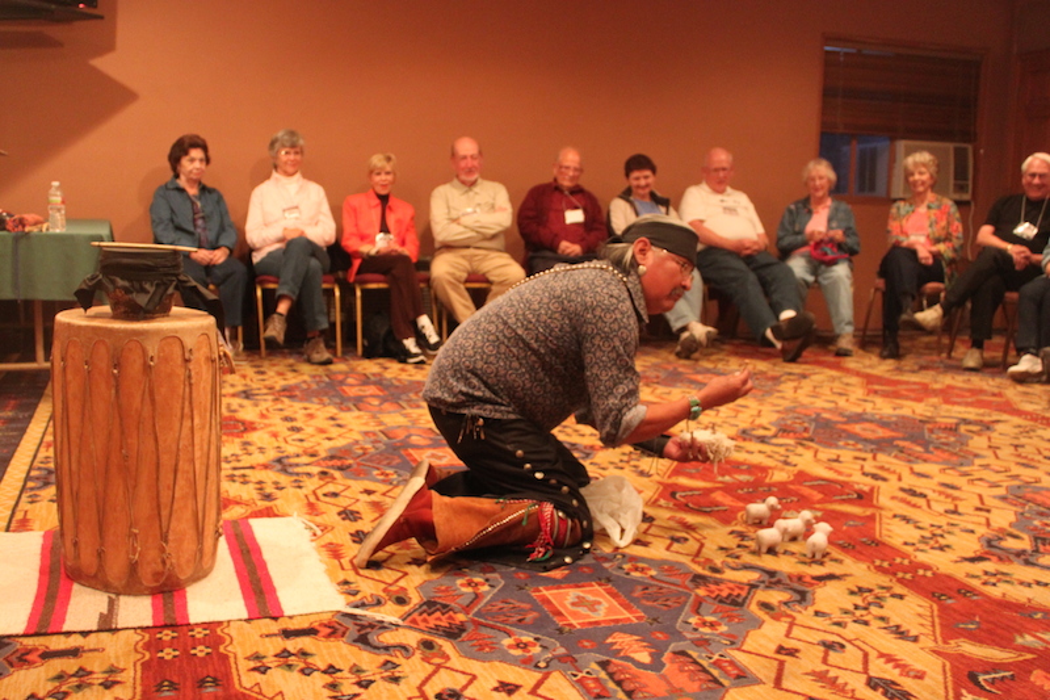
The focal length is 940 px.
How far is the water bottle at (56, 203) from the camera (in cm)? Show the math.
Edges: (56, 180), (57, 232)
Real size across the line of sight ≈ 23.7 cm
Size in the image = √((57 − 56)² + (232 − 180)²) = 52 px
Distance from the camera = focal length × real size ÷ size in the image = 940 × 23.7 ÷ 52 = 428.4 cm
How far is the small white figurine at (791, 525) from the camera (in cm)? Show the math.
Edges: (774, 528), (814, 515)
Real size across the line of sight ≈ 11.8 cm
Size in the image = √((814 − 774)² + (528 − 515)²) = 42 px
Distance from the camera = focal length × real size ÷ size in the image = 940 × 11.8 ÷ 42 = 264.1 cm
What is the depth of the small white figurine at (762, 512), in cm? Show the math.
Edges: (745, 507), (780, 507)
Real size across the line of sight ≈ 10.5 cm
Size in the image = 780 − 745 = 35 px
Distance from the camera = focal length × real size ÷ size in the image = 940 × 10.5 ÷ 35 = 282.0 cm
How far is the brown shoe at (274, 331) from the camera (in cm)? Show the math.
Edges: (280, 313), (272, 343)
Real size across the line of sight ≈ 17.8 cm
Size in the image = √((280 − 272)² + (343 − 313)²) = 31 px
Distance from the camera = focal length × real size ÷ size in the image = 940 × 17.8 ÷ 31 = 539.7 cm
